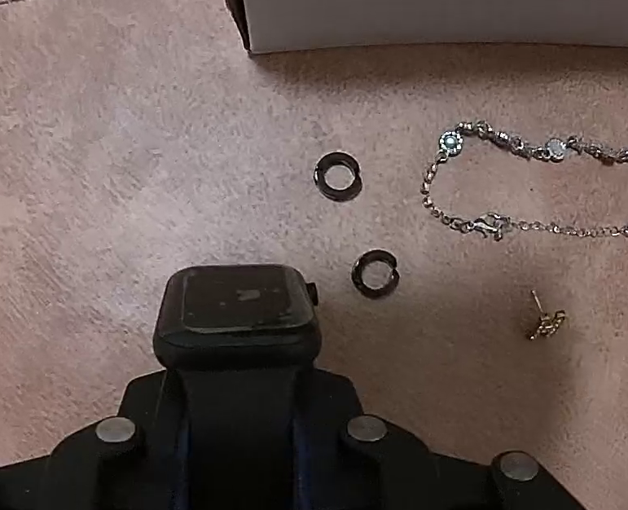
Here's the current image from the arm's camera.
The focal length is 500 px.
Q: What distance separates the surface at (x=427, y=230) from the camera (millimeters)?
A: 145mm.
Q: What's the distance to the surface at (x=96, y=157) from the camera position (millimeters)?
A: 139mm.
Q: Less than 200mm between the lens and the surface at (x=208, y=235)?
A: Yes.
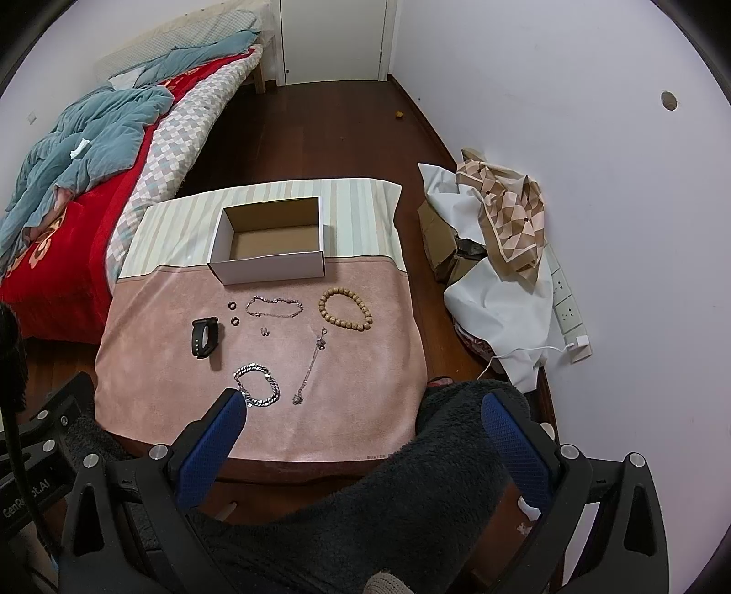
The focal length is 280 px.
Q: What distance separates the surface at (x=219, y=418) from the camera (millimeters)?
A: 86mm.
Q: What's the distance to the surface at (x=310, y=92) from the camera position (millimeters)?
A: 1664mm.
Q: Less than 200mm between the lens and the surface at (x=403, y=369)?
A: No.
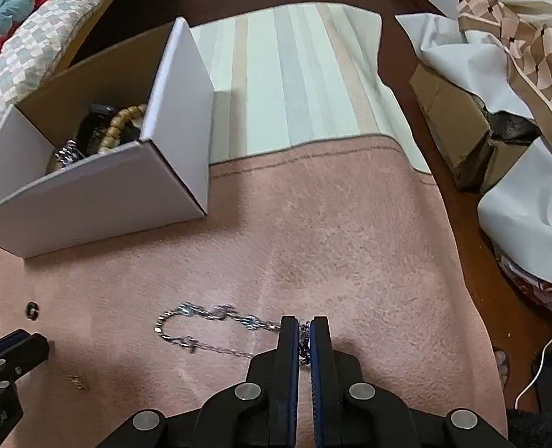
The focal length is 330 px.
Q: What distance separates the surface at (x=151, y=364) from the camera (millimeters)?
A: 157mm.
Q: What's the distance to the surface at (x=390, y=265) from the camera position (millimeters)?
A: 157mm.
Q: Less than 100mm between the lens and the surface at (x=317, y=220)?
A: No.
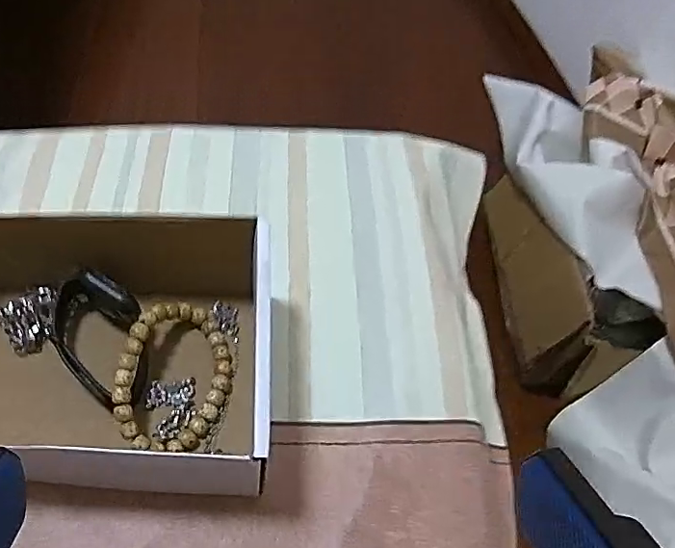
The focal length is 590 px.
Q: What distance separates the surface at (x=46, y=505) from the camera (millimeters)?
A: 257mm.
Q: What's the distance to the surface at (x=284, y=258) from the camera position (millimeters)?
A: 359mm.
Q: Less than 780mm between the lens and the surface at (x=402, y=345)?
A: Yes.
